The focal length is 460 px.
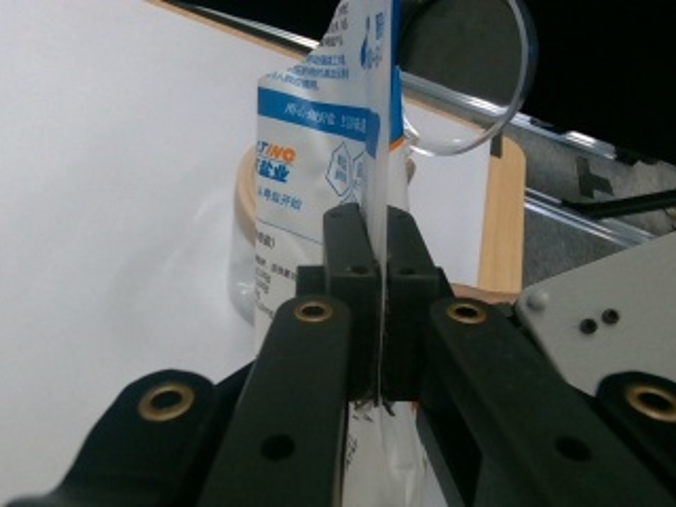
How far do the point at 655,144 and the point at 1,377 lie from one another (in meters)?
1.530

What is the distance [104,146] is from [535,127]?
152.4 centimetres

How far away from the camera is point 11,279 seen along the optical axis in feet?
0.820

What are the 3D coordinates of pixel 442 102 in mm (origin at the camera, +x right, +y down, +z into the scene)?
(49, -71, 217)

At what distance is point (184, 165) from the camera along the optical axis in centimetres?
32.4

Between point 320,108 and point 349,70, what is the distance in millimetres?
17

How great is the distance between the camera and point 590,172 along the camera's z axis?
1513mm

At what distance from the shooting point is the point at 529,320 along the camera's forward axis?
0.460 feet

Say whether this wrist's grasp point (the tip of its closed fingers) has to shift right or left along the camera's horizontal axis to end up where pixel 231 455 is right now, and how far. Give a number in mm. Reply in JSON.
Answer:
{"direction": "left", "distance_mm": 20}

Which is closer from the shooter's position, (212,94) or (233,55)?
(212,94)

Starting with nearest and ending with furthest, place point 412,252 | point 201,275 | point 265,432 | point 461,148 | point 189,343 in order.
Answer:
point 265,432 < point 412,252 < point 461,148 < point 189,343 < point 201,275

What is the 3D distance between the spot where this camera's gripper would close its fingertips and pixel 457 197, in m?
0.283

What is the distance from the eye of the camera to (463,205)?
37.3cm

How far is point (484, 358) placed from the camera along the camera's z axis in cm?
6.6

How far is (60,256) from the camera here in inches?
10.41

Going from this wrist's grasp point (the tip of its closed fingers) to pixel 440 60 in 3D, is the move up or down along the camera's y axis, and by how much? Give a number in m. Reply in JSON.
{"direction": "up", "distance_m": 0.093}

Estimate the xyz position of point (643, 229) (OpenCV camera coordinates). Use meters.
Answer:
(0.920, -0.073, 1.384)

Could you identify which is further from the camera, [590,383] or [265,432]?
[590,383]

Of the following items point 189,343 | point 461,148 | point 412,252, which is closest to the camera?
point 412,252

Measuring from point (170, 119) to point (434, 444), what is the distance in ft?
1.083

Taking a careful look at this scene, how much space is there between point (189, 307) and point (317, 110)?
169 millimetres

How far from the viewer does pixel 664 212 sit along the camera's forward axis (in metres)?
1.432

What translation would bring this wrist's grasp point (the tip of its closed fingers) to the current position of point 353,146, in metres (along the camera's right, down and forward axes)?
(-0.004, -0.034, 0.024)

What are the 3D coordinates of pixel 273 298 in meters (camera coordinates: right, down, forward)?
(-0.024, 0.017, 0.172)

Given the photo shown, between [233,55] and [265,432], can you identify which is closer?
[265,432]

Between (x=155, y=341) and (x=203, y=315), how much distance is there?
0.098 feet

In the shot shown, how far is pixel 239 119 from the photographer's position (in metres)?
0.364
